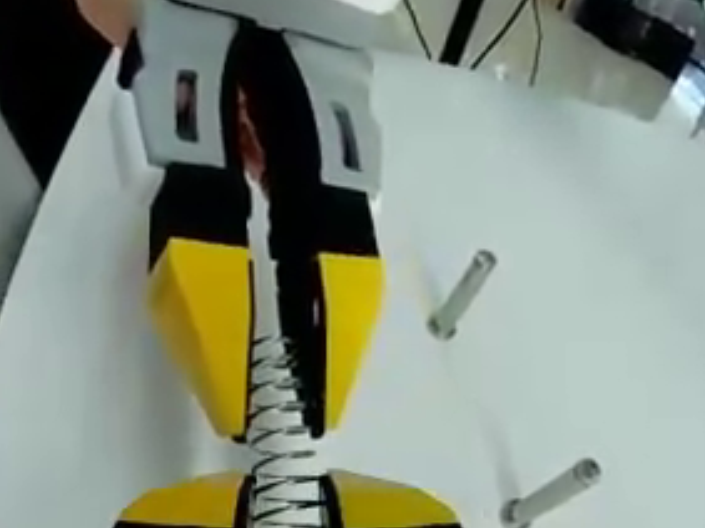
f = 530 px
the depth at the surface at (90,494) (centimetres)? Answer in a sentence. The z-distance from the camera to the surface at (90,494) is 17.9 cm.
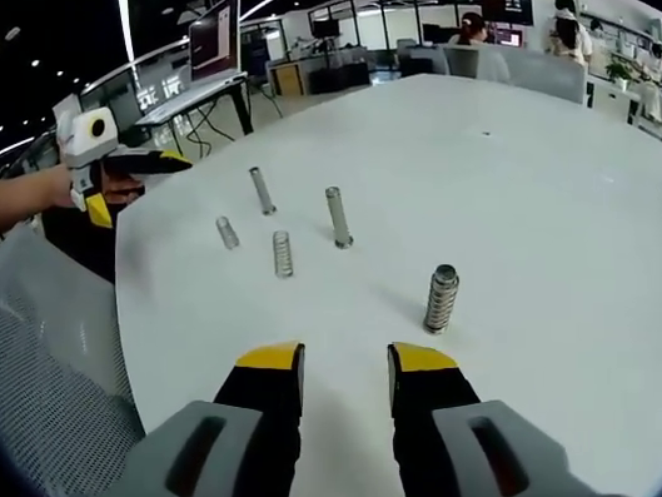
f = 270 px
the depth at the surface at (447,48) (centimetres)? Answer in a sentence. The z-distance from the camera to the surface at (447,48) is 138.4 cm.
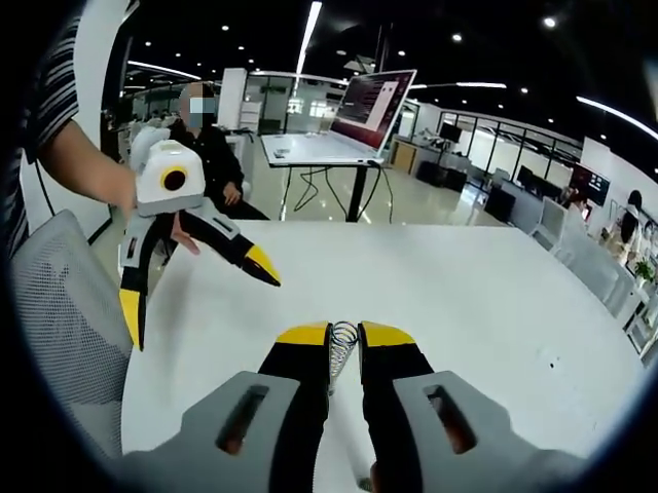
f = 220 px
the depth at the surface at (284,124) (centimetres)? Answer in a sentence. The z-distance from the camera to the surface at (284,124) is 468.5 cm.
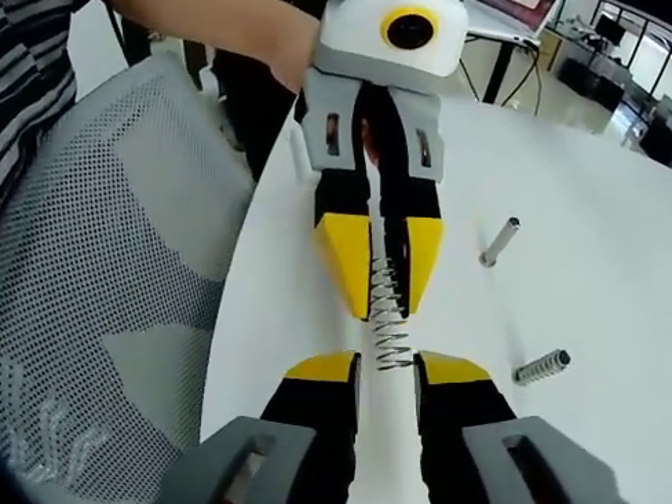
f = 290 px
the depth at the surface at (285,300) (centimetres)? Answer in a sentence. The z-distance from the camera to the surface at (285,300) is 23.0 cm.
